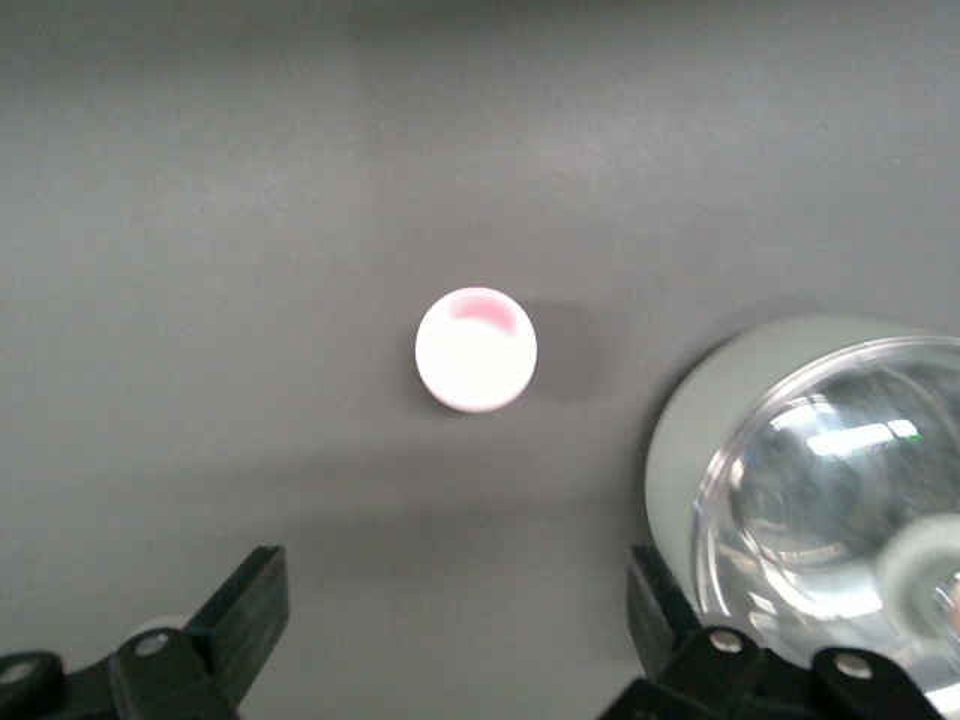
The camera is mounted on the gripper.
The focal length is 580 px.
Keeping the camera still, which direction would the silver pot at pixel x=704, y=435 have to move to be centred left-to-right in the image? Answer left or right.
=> Left.
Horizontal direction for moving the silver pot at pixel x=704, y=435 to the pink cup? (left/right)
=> Left.
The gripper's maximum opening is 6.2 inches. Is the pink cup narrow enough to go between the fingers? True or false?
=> True.
